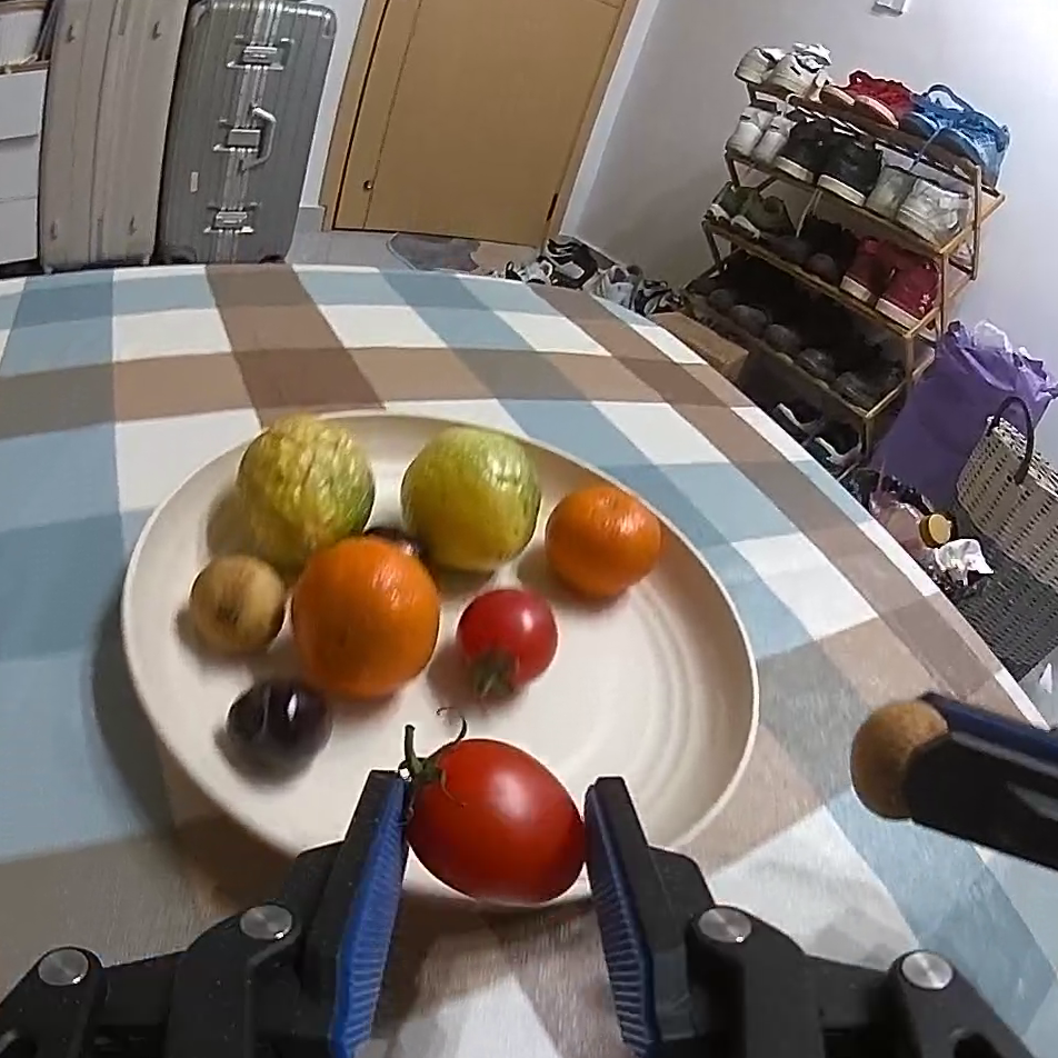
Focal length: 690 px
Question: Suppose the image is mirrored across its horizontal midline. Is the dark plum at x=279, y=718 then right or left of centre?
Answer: left

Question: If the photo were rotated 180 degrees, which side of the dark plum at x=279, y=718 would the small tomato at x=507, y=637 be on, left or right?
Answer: left

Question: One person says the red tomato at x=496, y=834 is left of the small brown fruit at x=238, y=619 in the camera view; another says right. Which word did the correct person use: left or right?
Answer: right

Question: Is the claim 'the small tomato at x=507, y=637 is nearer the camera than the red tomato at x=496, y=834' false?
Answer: yes

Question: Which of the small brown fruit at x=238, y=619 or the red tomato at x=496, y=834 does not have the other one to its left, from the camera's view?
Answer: the small brown fruit

